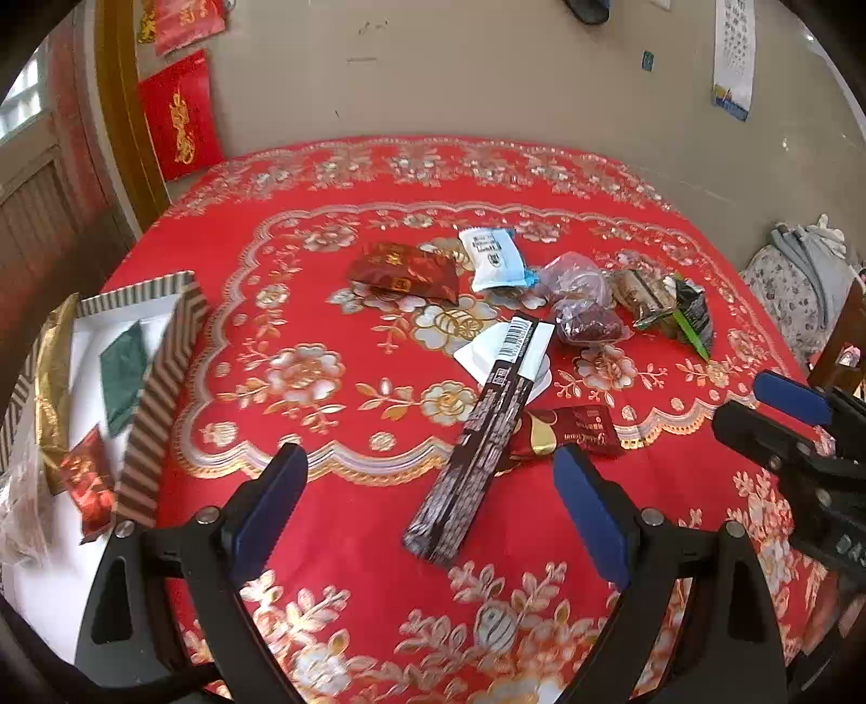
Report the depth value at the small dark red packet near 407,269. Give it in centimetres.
about 22 cm

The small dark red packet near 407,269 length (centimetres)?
about 7 cm

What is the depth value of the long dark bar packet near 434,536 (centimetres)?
about 13 cm

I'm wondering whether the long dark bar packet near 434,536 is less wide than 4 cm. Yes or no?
yes

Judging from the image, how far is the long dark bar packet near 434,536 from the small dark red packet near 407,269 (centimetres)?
about 16 cm

